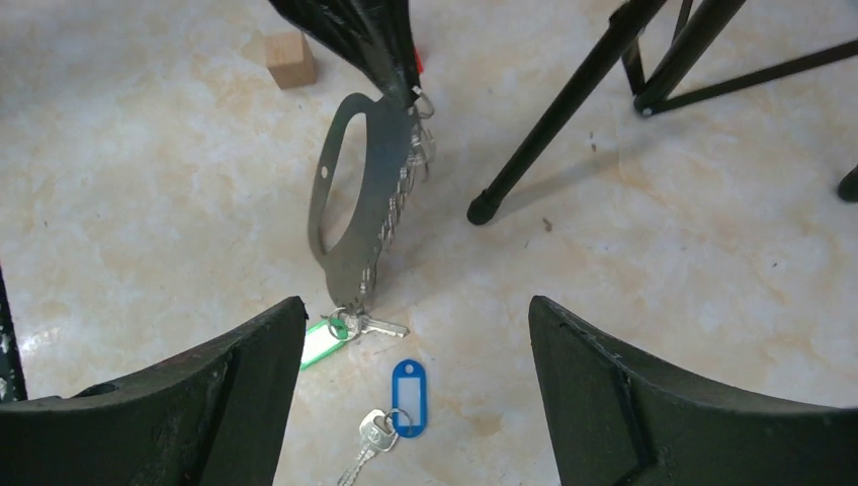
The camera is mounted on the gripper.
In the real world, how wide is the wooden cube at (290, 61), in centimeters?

The wooden cube at (290, 61): about 3.5 cm.

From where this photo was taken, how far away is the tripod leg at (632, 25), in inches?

That's 7.4 in.

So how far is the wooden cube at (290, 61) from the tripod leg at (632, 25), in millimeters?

Estimated: 247 mm.

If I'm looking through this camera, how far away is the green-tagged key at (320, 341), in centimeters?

Somewhere near 30.2 cm.

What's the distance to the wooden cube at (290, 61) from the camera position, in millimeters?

The depth is 333 mm.

